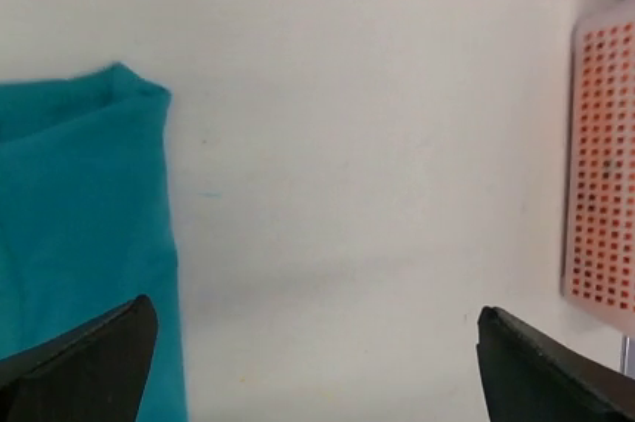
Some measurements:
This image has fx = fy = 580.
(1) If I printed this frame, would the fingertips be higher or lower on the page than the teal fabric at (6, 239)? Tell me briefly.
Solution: The fingertips are lower in the frame.
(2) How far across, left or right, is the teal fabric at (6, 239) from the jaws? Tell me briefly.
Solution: Estimate: 154mm to the left.
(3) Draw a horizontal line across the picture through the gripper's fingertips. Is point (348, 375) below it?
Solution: Yes.
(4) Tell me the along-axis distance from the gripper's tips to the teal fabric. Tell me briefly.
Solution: 94mm forward.
